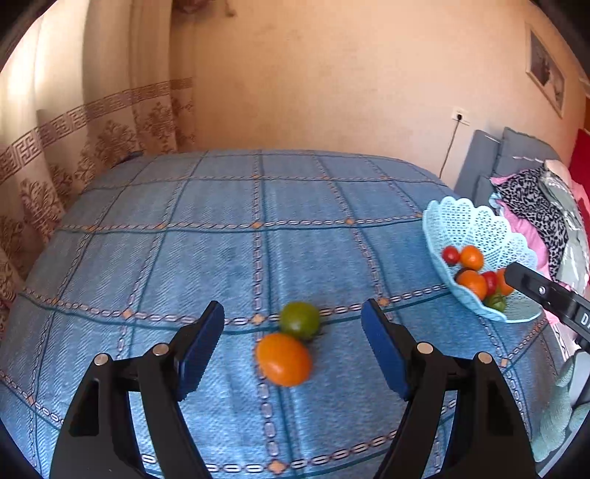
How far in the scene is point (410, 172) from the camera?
0.47m

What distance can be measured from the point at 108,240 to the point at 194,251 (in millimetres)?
133

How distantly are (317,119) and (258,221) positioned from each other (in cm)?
95.8

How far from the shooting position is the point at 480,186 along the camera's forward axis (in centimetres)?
107.3

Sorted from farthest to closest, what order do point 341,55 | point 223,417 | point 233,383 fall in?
point 341,55
point 233,383
point 223,417

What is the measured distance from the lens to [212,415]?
12.4 cm

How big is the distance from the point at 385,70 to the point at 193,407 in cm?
134.4

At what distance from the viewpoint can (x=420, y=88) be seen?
0.88 metres

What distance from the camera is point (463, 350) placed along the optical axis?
0.17m

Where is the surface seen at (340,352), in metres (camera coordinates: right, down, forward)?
(0.041, 0.093, 0.175)

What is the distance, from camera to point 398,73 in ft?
2.75

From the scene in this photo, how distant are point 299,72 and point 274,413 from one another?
3.850 ft

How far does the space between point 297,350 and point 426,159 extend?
1.47m

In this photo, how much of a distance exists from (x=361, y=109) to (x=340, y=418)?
1.23m

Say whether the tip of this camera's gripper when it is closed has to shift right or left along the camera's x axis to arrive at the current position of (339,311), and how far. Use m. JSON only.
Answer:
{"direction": "right", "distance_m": 0.045}

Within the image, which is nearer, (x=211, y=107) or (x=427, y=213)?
(x=427, y=213)

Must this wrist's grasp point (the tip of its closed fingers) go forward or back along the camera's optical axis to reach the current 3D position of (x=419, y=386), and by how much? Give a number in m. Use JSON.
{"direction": "back", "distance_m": 0.079}

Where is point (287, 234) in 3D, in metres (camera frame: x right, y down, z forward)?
(-0.007, -0.012, 0.278)

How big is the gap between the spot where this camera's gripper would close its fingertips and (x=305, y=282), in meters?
0.10

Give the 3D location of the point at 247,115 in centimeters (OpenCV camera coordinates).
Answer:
(-22.0, -63.1, 97.1)

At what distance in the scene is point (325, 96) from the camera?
938mm

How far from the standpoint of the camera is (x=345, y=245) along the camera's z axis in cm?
27.3

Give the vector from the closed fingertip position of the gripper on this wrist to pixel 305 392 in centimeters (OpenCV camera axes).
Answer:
(1.0, 8.0, 1.6)

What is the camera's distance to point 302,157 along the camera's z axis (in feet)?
1.55

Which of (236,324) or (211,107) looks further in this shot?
(211,107)

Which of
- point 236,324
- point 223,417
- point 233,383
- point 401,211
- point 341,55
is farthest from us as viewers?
point 341,55

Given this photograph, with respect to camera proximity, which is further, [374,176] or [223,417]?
[374,176]
